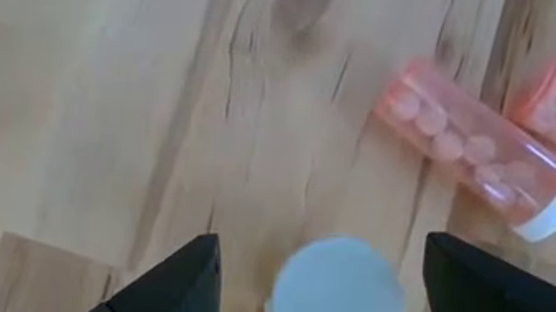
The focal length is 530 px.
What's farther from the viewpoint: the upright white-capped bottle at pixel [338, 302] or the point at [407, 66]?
Of the upright white-capped bottle at pixel [338, 302] and the point at [407, 66], the one with the larger depth is the point at [407, 66].
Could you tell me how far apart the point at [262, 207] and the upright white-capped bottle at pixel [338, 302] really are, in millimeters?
The distance of the point at [262, 207] from the upright white-capped bottle at pixel [338, 302] is about 66 mm.
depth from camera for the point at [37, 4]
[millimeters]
In this image, the depth of the point at [37, 4] is roughly 176 mm.
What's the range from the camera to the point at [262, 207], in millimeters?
The camera sees the point at [262, 207] at a depth of 168 mm.
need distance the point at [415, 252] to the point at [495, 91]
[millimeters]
The distance from the point at [415, 252] to the point at [495, 91] is 60 mm.
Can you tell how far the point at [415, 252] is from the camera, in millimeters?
The point at [415, 252] lies at roughly 167 mm from the camera.
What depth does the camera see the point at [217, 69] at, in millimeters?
Along the camera's viewing axis, the point at [217, 69] is 174 mm out.
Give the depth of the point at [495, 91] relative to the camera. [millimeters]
The depth at the point at [495, 91] is 177 mm.
